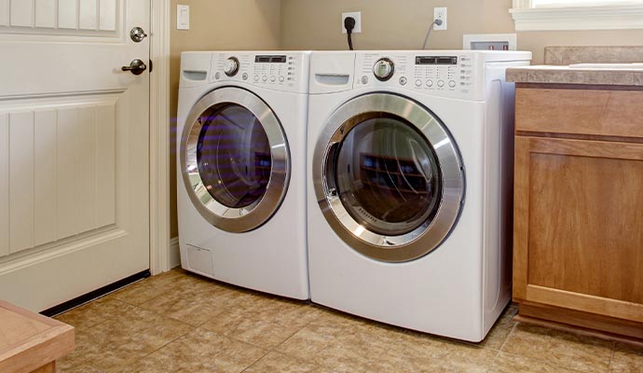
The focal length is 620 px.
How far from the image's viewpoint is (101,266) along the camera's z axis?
2.46 metres

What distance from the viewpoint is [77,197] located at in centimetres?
232

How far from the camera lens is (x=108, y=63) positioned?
2.38 meters

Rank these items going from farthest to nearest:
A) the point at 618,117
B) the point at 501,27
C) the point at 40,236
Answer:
1. the point at 501,27
2. the point at 40,236
3. the point at 618,117

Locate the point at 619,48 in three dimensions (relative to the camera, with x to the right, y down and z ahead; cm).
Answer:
(116, -54, 243)

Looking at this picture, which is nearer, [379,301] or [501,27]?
[379,301]

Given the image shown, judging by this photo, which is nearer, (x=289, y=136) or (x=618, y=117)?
(x=618, y=117)

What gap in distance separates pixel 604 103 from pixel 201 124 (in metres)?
1.50

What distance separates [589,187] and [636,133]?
0.71 ft

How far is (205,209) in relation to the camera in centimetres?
257

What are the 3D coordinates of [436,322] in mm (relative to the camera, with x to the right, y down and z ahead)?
(387, 456, 2090)

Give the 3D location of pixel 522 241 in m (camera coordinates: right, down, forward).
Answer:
(0.67, 0.19, 2.08)

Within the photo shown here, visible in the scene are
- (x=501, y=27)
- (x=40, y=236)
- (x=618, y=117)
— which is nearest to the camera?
(x=618, y=117)

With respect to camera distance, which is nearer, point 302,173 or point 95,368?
point 95,368

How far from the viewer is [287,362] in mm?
1943

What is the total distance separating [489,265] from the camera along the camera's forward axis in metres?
2.08

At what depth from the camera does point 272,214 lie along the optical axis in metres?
2.37

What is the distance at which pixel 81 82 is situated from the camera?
2.28 m

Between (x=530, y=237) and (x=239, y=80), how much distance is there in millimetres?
1216

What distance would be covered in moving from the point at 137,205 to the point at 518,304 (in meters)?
1.59

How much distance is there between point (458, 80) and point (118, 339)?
1402 millimetres

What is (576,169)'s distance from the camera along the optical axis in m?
1.96

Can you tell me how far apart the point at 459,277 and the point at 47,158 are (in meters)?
1.48
